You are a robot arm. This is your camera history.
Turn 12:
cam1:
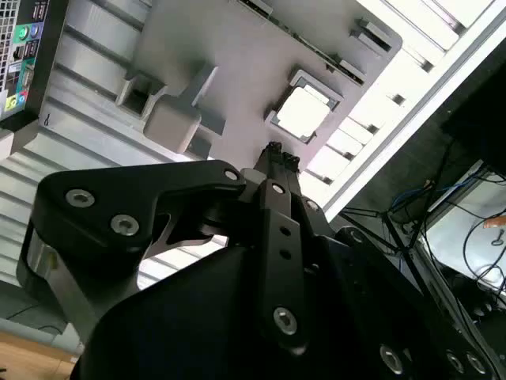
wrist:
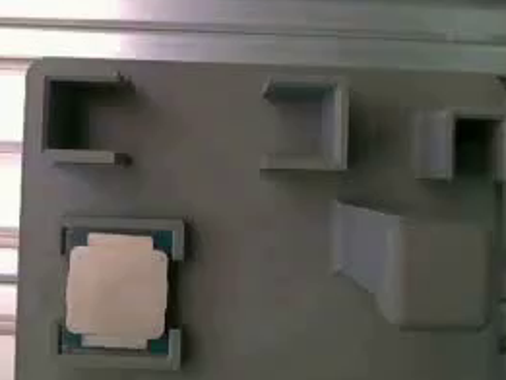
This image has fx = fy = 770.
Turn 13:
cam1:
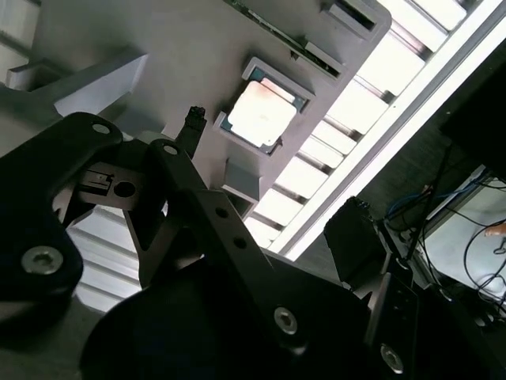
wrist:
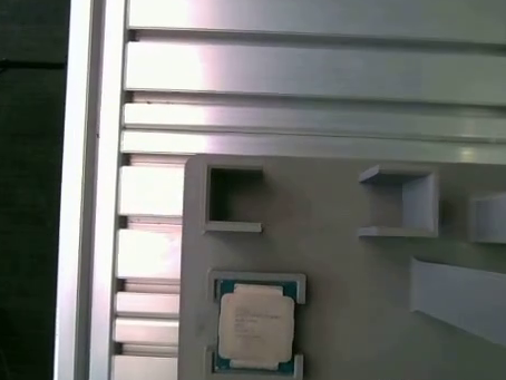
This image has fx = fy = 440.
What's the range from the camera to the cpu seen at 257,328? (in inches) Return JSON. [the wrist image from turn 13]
{"answer_in": 9.8}
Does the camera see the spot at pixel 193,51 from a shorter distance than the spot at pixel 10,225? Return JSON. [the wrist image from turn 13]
{"answer": true}
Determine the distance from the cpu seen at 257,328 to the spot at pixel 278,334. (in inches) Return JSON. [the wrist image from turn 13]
{"answer_in": 0.5}
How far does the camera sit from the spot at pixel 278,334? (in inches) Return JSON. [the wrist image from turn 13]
{"answer_in": 9.8}
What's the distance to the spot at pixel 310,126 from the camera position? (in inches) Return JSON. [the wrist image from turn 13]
{"answer_in": 11.2}
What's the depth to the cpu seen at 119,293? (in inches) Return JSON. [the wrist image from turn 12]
{"answer_in": 13.1}
